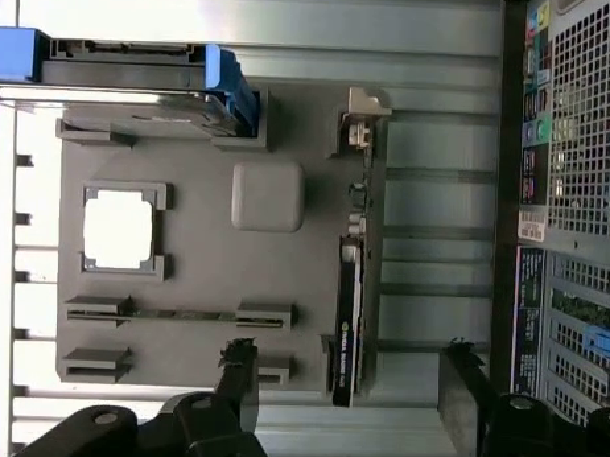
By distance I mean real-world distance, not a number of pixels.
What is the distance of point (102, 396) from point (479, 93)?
0.336 metres

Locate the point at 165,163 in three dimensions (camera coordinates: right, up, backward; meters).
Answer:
(-0.093, 0.044, -0.349)

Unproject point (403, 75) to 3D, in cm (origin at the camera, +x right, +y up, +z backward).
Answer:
(6.7, 10.4, -34.8)

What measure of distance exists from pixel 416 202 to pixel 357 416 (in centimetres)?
15.5

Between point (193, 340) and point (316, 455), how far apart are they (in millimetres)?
118

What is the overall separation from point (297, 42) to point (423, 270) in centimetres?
17.7

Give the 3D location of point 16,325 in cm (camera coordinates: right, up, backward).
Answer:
(-20.1, -6.8, -36.8)

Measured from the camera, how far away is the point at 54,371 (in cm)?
36.9

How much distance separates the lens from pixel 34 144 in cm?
35.8

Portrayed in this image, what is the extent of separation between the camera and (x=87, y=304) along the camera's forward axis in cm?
33.5

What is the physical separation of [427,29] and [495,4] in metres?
0.050

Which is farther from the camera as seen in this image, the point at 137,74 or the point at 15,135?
the point at 15,135

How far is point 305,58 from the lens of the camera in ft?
1.146

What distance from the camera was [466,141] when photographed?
1.148ft

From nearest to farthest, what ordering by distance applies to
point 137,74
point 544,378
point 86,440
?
point 86,440 < point 137,74 < point 544,378

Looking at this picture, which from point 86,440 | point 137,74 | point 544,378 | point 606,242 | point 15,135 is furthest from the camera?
point 15,135

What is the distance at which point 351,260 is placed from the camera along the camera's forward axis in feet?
0.912

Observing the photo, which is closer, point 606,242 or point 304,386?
point 606,242

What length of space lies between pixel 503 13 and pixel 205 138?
21.1 centimetres

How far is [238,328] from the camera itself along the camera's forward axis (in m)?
0.353

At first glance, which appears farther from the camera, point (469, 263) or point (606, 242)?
point (469, 263)

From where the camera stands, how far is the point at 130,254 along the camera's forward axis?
0.340 m

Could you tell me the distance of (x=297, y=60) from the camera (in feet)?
1.147
